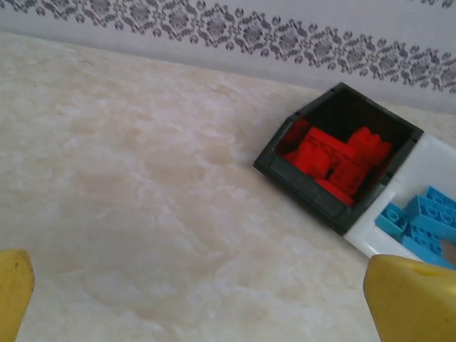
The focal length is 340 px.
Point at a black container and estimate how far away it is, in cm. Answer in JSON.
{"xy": [342, 110], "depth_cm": 45.6}
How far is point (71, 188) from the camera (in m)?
0.347
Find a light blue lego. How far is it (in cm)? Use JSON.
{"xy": [452, 225], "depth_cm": 35.9}
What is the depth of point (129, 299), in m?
0.280
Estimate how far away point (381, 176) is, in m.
0.335
